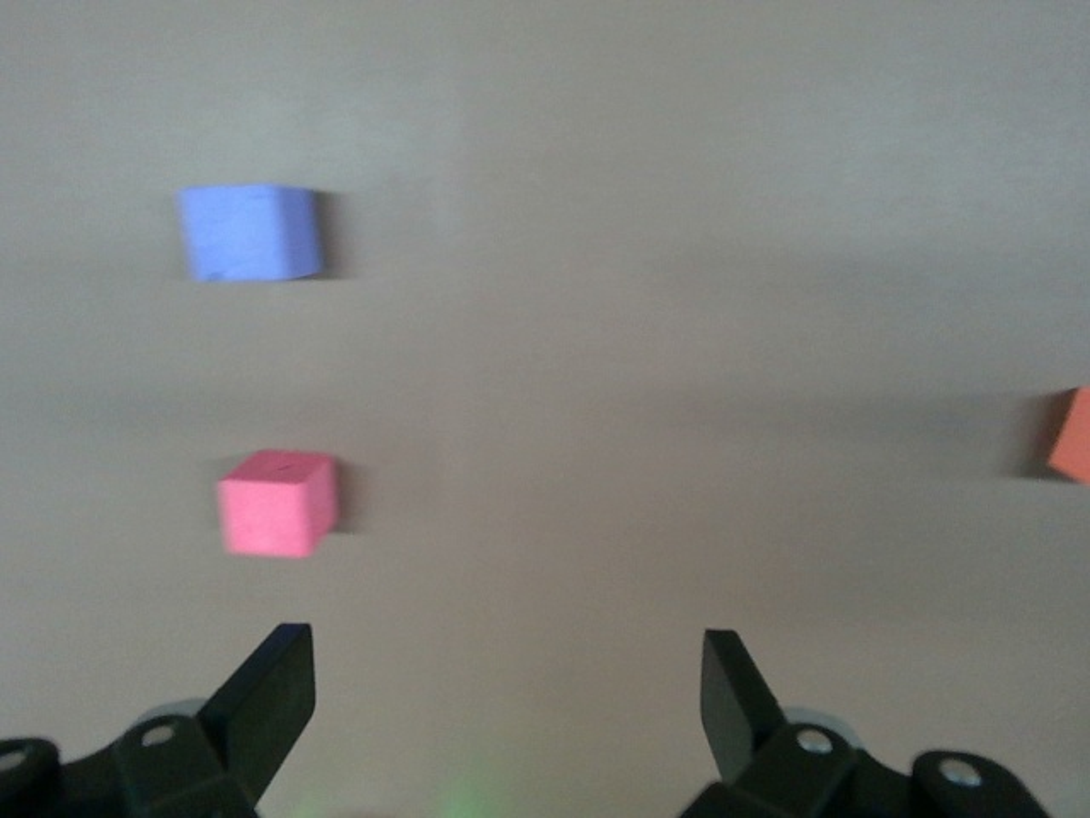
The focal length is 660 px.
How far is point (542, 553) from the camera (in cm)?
54.5
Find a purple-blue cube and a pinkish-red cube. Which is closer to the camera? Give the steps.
Purple-blue cube: at (251, 234), depth ≈ 41.7 cm
Pinkish-red cube: at (276, 505), depth ≈ 47.7 cm
Depths: 41.7 < 47.7
Closer: purple-blue cube
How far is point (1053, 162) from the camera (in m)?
0.439
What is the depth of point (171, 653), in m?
0.592
